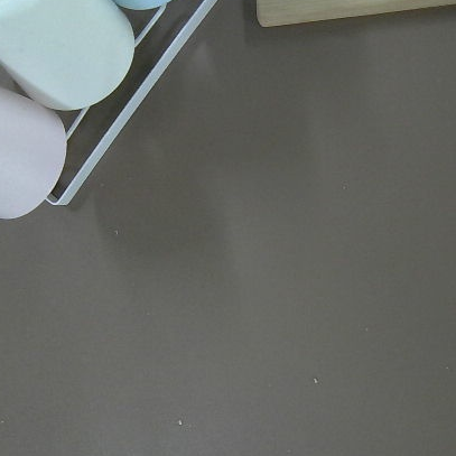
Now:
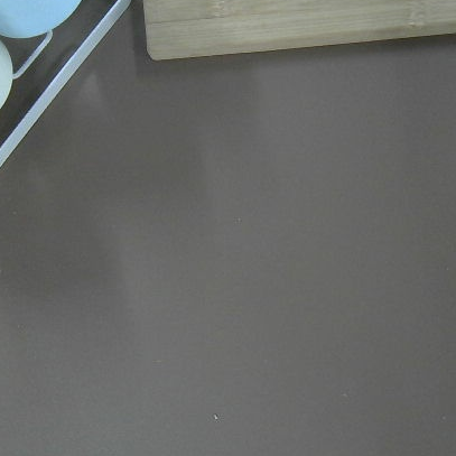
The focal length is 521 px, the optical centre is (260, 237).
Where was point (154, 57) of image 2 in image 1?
[263, 24]
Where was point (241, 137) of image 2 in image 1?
[349, 103]
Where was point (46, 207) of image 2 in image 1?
[159, 173]
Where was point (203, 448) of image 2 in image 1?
[302, 409]
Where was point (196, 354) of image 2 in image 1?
[298, 319]
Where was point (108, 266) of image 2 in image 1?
[215, 230]
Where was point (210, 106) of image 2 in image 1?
[318, 73]
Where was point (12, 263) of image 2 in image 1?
[128, 226]
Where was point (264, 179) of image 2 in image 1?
[372, 147]
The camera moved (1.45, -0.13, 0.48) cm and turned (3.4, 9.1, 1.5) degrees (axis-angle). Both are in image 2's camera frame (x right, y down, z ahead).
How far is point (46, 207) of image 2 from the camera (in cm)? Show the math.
Match in image 1: (159, 173)
Lens distortion: small
Without the rotation = (159, 173) rotated by (-3.4, -9.1, -1.5) degrees = (69, 206)
Shift in x = 69 - 46 = 23 px
Pixels from centre = 69 - 260 = -191 px
Depth = (focal length × move right - pixels from centre × move ahead) / shift = (521 × 1.45 - (-191) × 0.48) / 23 = (755.45 - (-91.68)) / 23 = 847.13 / 23 = 36.8 cm
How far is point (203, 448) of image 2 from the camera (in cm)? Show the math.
Match in image 1: (302, 409)
Lens distortion: small
Without the rotation = (302, 409) rotated by (-3.4, -9.1, -1.5) degrees = (224, 444)
Shift in x = 224 - 203 = 21 px
Pixels from centre = 224 - 260 = -36 px
Depth = (focal length × move right - pixels from centre × move ahead) / shift = (521 × 1.45 - (-36) × 0.48) / 21 = (755.45 - (-17.28)) / 21 = 772.73 / 21 = 36.8 cm
